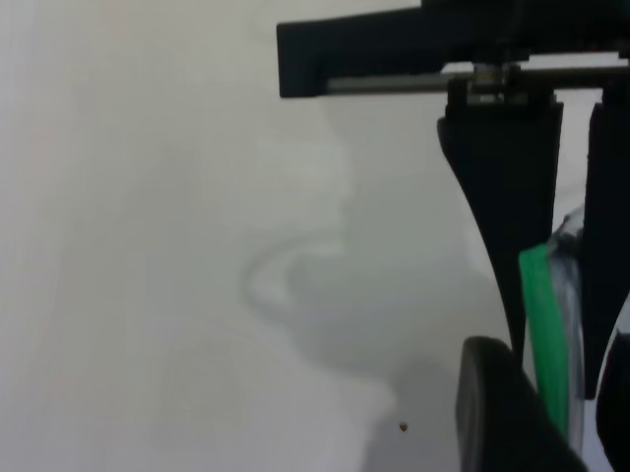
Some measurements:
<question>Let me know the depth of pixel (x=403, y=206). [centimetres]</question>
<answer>36.5 cm</answer>
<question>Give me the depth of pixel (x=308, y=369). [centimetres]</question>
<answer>32.6 cm</answer>
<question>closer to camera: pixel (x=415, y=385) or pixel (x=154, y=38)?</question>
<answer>pixel (x=415, y=385)</answer>
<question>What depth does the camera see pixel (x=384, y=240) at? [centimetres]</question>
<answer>35.6 cm</answer>
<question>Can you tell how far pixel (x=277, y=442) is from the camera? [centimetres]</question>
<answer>31.1 cm</answer>
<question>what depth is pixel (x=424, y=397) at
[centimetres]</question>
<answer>31.7 cm</answer>
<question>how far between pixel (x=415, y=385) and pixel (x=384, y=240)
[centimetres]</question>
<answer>8.6 cm</answer>
